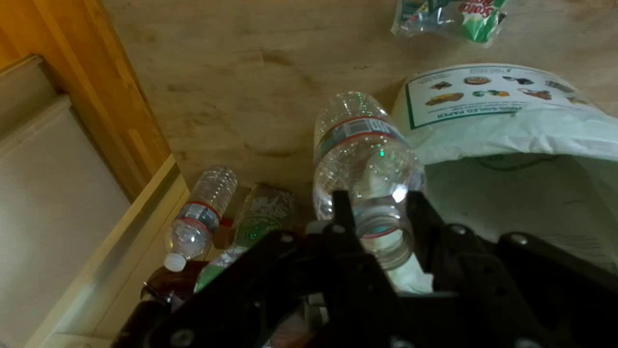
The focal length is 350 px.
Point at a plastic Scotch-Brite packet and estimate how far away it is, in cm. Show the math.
Position in the image: (462, 18)
Opposite edges: (393, 21), (501, 21)
Size in the image = 501 - 393 = 108 px
True size ≈ 12.1 cm
Distance = focal length * true size / size in the image = 350 * 12.1 / 108 = 39.2 cm
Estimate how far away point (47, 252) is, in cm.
162.7
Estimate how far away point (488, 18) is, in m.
0.39
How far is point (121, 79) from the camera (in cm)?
158.0
